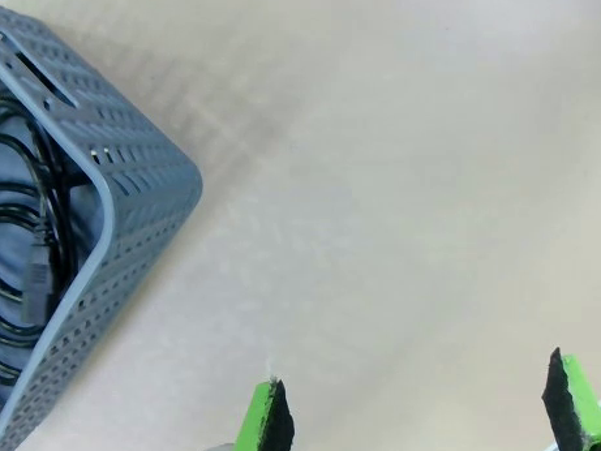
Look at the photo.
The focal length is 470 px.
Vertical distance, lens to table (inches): 10.9
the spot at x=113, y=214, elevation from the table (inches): 5.0
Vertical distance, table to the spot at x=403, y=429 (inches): 0.0
